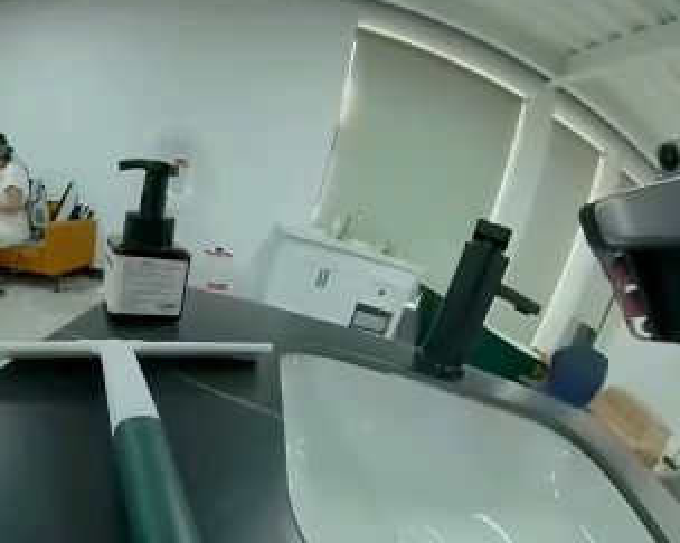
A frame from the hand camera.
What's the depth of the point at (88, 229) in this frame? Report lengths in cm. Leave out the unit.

240.5

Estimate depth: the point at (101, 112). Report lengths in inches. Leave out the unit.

95.6

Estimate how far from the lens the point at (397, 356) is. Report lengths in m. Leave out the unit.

0.425

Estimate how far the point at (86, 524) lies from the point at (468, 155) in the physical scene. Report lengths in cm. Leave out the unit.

361.5

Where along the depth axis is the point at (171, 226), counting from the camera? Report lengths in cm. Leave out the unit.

28.3

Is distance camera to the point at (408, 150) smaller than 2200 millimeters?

no

